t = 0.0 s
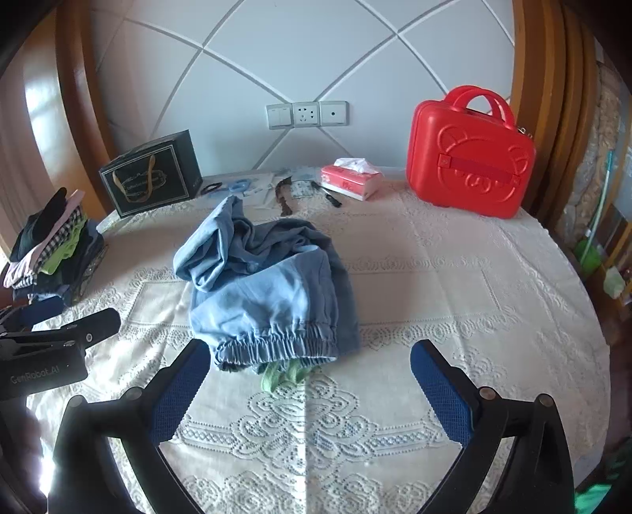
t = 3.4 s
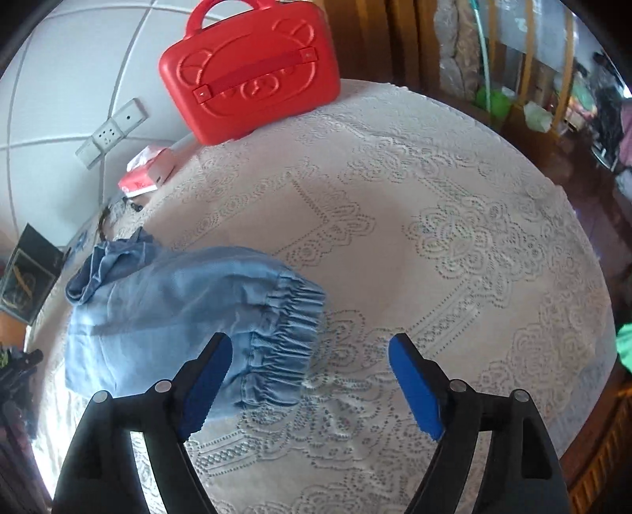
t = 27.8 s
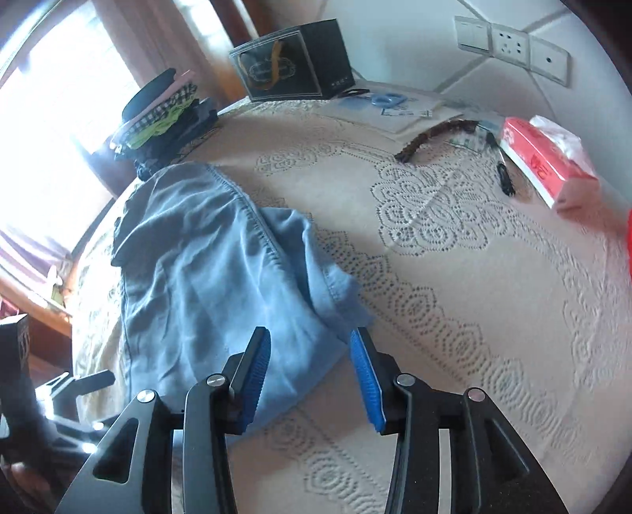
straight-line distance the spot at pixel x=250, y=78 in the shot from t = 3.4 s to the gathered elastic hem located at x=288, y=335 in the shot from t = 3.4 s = 383 millimeters.
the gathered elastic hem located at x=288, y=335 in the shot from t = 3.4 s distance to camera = 178 millimeters.
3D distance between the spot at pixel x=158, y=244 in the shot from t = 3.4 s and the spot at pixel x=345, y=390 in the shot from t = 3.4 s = 318 millimeters.
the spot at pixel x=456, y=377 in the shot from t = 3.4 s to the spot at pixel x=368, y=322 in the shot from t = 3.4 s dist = 94 millimeters.
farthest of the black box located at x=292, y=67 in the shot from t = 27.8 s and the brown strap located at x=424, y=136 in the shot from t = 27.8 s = The black box.
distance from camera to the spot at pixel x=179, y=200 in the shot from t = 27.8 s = 295 millimeters.
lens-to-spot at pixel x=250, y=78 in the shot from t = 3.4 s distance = 295 millimeters.
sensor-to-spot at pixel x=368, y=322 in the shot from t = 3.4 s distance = 203 millimeters.
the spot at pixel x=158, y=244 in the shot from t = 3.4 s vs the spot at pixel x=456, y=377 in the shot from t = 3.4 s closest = The spot at pixel x=456, y=377 in the shot from t = 3.4 s.
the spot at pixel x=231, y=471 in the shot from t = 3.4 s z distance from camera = 158 millimeters.
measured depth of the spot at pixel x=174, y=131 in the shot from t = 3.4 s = 569 millimeters.
